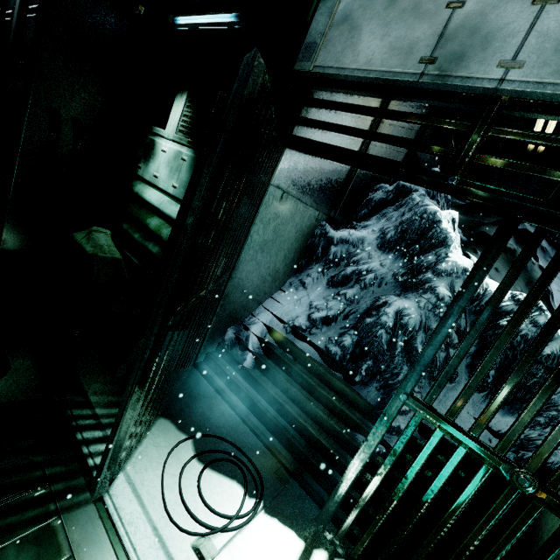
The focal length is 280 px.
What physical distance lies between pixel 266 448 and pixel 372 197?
13.8 feet

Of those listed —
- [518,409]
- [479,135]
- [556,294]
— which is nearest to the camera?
[479,135]

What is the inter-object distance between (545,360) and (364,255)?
229 cm

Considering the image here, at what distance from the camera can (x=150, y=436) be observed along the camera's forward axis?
8.60 feet

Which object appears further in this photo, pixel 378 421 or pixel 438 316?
pixel 438 316

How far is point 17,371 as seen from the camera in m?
2.66

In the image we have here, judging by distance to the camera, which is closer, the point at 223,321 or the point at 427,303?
the point at 427,303

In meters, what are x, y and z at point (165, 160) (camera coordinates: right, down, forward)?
(-1.61, -1.68, 3.94)

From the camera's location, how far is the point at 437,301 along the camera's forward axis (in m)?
3.18

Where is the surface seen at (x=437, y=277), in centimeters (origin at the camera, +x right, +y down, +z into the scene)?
(187, -3, 332)

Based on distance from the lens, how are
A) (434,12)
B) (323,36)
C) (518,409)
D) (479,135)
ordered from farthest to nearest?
1. (518,409)
2. (323,36)
3. (434,12)
4. (479,135)

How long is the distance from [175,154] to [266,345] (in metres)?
2.89

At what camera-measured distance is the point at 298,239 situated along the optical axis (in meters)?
4.27

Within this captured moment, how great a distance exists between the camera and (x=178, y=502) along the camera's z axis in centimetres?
221

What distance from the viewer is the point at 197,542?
202 cm

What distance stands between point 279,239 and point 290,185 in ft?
2.45

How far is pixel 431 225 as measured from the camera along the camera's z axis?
3.67m

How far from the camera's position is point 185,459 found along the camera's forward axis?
101 inches

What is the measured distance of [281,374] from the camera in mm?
3625

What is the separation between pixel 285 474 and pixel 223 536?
882 millimetres

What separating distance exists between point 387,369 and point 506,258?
333cm

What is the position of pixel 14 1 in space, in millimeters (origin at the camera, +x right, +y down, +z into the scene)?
(-4831, -5070, 5094)

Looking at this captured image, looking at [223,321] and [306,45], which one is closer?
[306,45]
